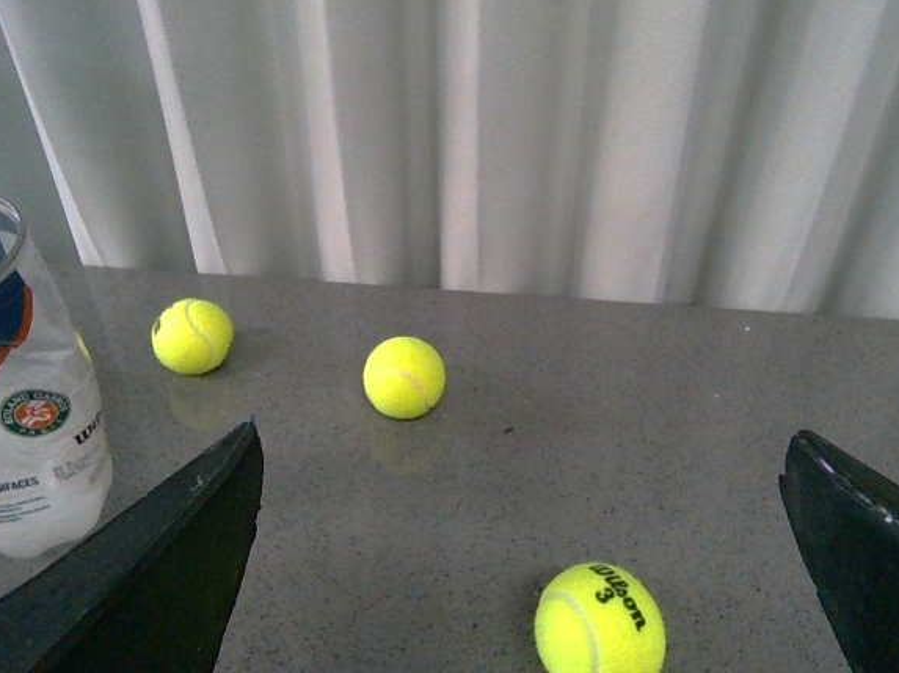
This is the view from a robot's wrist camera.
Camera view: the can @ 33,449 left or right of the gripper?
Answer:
left
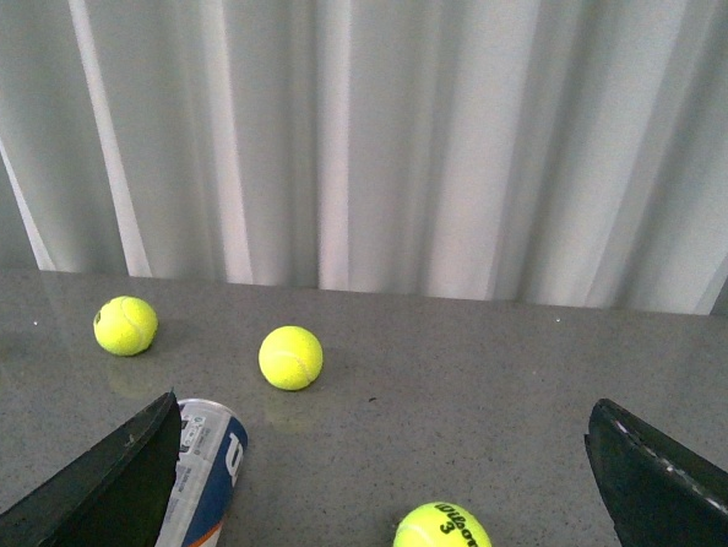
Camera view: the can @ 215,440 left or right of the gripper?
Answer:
left
